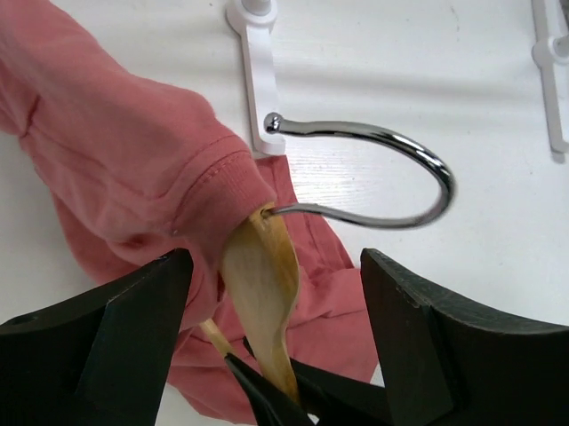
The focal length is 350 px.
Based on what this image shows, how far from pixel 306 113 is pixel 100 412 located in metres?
0.39

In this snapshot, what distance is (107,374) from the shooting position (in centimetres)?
8.2

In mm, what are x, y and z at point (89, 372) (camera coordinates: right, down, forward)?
(-43, 33, 74)

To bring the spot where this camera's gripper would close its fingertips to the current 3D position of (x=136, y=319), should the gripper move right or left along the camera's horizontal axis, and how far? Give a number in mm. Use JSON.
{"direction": "left", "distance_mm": 36}

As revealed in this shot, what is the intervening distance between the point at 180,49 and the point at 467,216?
41.9 cm

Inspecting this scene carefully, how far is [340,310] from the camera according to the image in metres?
0.35

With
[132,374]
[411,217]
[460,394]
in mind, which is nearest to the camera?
[460,394]

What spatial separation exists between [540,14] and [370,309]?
2.363 ft

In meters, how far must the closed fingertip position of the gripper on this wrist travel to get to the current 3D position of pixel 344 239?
0.27

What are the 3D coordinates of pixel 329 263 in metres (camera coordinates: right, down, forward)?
(0.048, 0.051, 0.392)

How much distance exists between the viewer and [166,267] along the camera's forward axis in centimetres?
12.1

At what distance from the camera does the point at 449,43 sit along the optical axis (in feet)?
1.72

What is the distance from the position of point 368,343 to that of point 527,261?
29.1 cm

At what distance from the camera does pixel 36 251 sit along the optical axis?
30.9 cm

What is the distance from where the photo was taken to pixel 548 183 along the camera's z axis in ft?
1.74

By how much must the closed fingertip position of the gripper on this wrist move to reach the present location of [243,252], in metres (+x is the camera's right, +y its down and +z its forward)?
(-0.010, -0.004, -0.022)

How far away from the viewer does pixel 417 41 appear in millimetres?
504

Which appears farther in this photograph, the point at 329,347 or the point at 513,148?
the point at 513,148

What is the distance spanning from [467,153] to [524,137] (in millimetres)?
127

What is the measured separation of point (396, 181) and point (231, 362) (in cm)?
32.1

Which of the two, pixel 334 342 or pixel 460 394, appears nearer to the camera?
pixel 460 394

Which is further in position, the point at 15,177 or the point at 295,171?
the point at 295,171

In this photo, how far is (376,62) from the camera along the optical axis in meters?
0.47

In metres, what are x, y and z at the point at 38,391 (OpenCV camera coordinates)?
(-0.044, 0.031, 0.062)

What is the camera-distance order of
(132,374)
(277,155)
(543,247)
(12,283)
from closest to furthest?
(132,374)
(12,283)
(277,155)
(543,247)

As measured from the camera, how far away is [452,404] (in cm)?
7.0

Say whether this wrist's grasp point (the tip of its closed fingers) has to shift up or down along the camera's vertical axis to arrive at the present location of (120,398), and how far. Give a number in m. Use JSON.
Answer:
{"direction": "down", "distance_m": 0.030}
